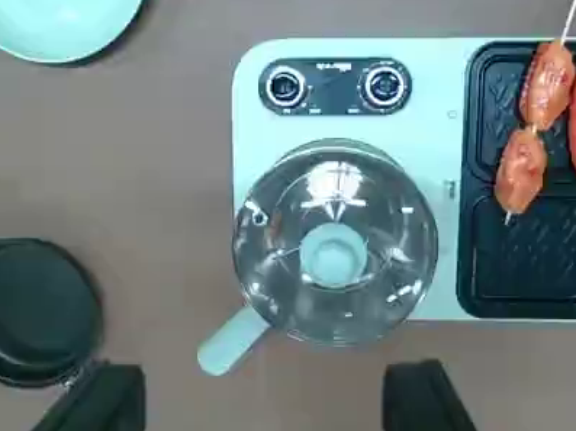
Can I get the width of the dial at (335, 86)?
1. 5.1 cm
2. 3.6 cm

1

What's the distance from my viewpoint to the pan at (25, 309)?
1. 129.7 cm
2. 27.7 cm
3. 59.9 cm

3

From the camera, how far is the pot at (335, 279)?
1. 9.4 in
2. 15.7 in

2

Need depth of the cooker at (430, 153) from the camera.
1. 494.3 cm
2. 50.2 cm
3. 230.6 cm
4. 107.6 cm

2

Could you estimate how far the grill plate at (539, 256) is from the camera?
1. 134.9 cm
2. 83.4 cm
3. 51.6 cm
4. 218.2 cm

3

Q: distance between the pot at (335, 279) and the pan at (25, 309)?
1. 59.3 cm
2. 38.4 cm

2

